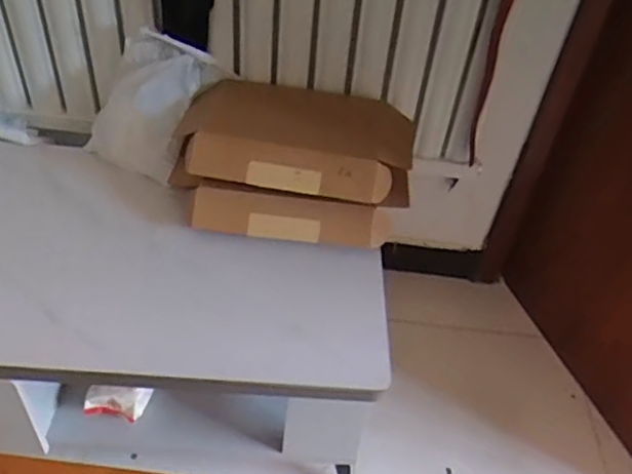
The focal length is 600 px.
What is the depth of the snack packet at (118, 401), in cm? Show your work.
Edges: (84, 401), (147, 405)
True size ≈ 12.3 cm
Size in the image = sqrt((147 - 84)^2 + (405 - 401)^2) = 63 px
Depth = focal length * true size / size in the image = 600 * 12.3 / 63 = 117.1 cm
